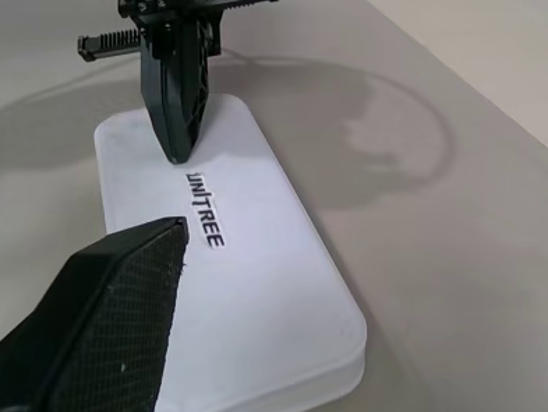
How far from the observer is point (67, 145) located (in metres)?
0.33

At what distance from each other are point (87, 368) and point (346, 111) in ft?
1.00

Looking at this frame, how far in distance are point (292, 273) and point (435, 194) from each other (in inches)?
4.07

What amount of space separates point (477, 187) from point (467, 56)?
16.9 cm

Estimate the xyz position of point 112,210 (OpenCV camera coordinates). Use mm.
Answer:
(-73, 2, 259)

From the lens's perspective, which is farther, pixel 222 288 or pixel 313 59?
pixel 313 59

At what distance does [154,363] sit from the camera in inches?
3.43

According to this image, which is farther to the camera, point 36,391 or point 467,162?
point 467,162

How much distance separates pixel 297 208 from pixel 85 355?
0.625ft

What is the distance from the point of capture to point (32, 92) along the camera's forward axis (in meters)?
0.38

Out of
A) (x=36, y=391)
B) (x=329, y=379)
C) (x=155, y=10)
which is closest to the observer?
(x=36, y=391)

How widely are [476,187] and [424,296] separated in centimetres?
8.7

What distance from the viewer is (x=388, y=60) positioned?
0.41 metres

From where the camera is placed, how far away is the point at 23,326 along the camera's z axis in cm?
6.7

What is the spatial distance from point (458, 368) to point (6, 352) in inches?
7.12

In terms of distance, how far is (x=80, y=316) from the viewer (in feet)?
0.22

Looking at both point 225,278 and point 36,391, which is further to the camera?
point 225,278

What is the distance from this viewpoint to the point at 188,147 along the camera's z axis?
0.28 m

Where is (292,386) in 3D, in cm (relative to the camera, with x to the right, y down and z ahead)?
(0.7, 6.3, 19.4)

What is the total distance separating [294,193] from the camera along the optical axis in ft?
0.86

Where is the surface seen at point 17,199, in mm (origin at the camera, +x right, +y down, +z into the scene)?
(-133, -4, 302)

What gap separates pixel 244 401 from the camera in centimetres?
18.8

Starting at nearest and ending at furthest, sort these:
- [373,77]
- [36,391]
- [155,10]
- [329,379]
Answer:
[36,391]
[329,379]
[155,10]
[373,77]
